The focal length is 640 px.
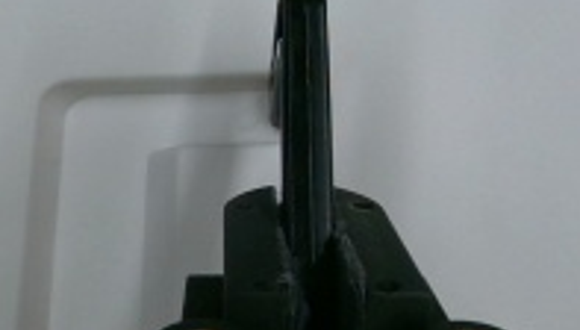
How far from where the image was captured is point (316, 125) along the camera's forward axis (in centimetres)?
9.2

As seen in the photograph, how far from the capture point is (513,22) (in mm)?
134

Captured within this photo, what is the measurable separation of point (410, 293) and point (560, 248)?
0.178 ft

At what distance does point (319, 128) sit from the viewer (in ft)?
0.301

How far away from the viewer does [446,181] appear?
4.80 inches

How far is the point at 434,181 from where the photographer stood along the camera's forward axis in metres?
0.122

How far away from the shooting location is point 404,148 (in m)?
0.125

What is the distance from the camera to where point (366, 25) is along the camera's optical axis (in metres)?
0.133

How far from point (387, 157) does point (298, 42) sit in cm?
3.8

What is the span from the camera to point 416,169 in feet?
0.405

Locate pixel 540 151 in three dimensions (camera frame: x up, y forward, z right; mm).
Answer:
(2, 123, 46)

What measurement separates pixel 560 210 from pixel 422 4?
0.049 m

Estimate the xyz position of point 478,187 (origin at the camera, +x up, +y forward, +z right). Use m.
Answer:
(-0.004, 0.121, 0.035)

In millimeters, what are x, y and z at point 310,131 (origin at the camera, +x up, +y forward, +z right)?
(5, 91, 3)

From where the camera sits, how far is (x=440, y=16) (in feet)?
0.440
